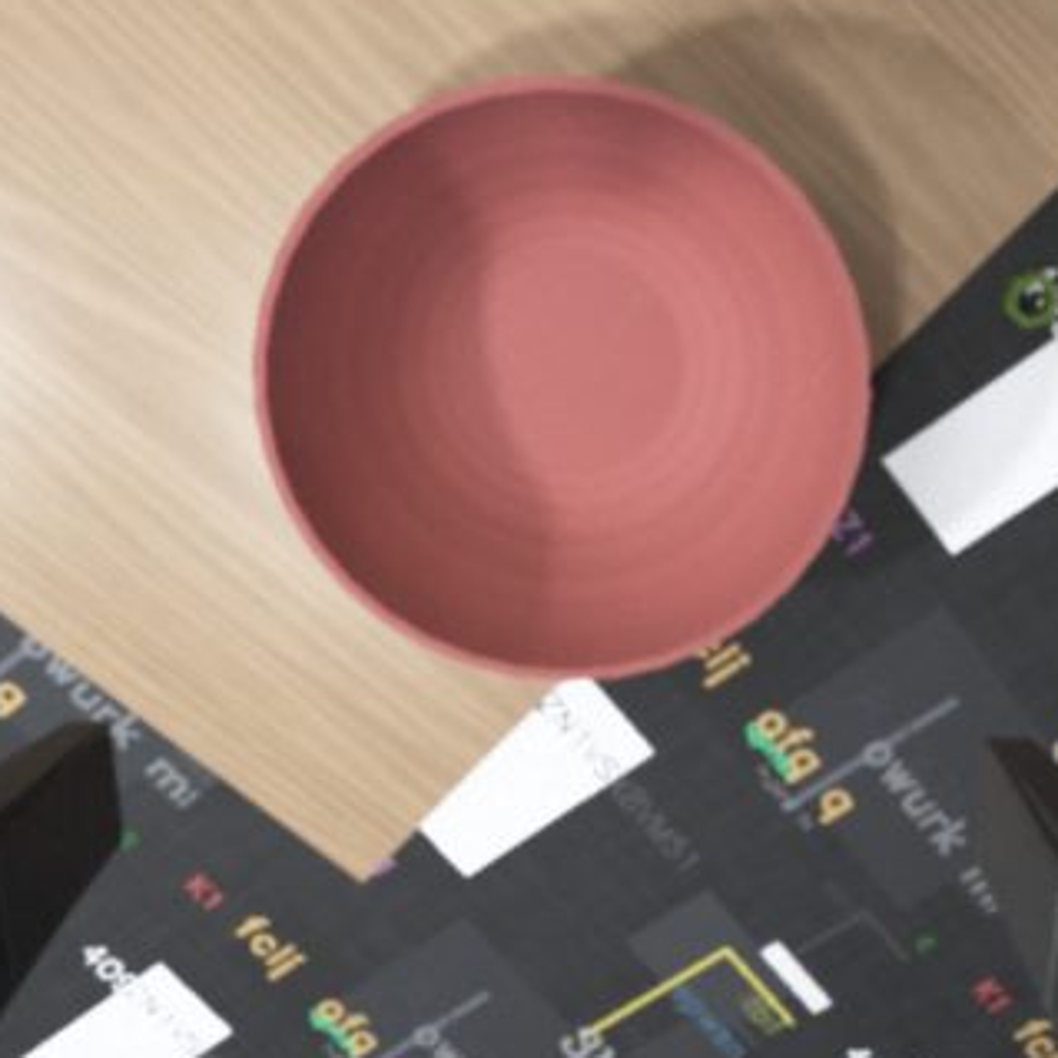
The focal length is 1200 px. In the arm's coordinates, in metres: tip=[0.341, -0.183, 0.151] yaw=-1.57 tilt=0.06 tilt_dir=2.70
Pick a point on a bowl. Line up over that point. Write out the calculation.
Bowl: at (562, 376)
Going straight down, the gripper lands at: (614, 393)
Gap right in the picture: about -0.015 m
Gap up in the picture: about 0.004 m
Picture right, in the arm's axes = (cos(yaw), sin(yaw)) = (cos(-1.57), sin(-1.57)) = (0.001, -1.000)
Picture up, in the arm's axes = (-sin(yaw), cos(yaw)) = (1.000, 0.001)
Move = gap right * picture right + gap up * picture up = -0.015 * (0.001, -1.000) + 0.004 * (1.000, 0.001) = (0.004, 0.015) m
New position = tip + move = (0.341, -0.183) + (0.004, 0.015) = (0.345, -0.168) m
Distance to move = sqrt(0.004^2 + 0.015^2) = 0.016 m
Lined up before the move (within 0.02 m)? 0.016 < 0.02, so yes
